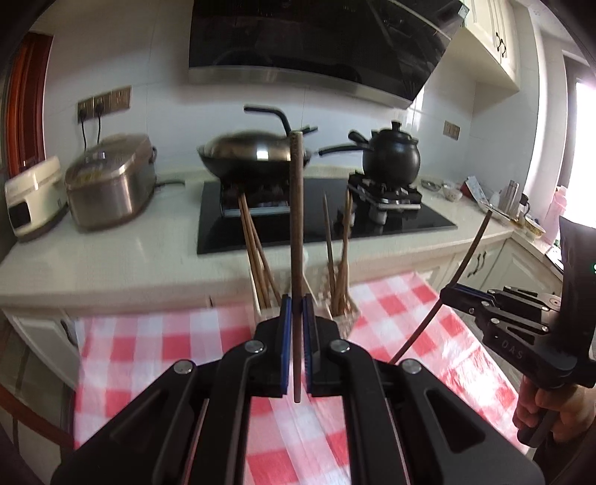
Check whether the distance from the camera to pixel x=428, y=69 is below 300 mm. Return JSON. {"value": false}
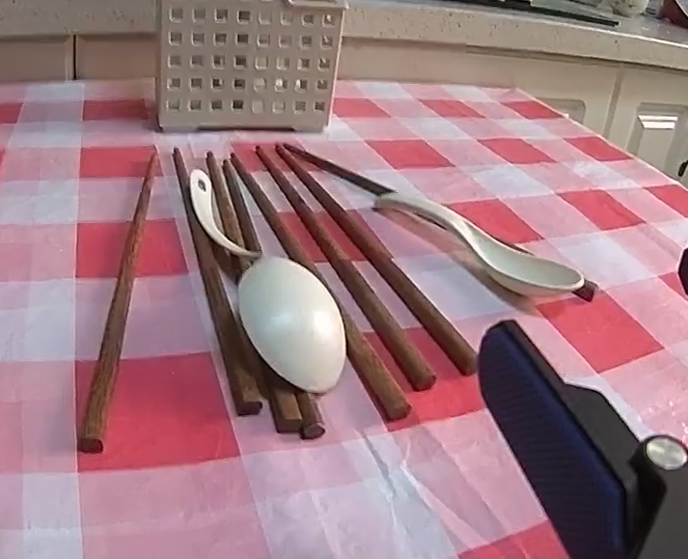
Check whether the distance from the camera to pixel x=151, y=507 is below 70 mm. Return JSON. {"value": false}
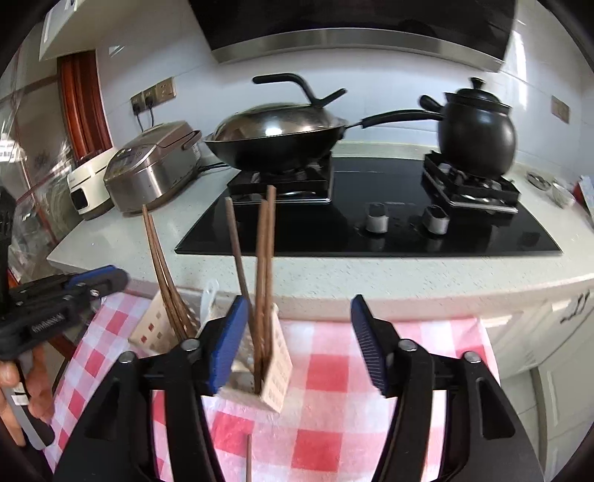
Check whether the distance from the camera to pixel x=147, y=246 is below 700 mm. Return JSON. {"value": true}
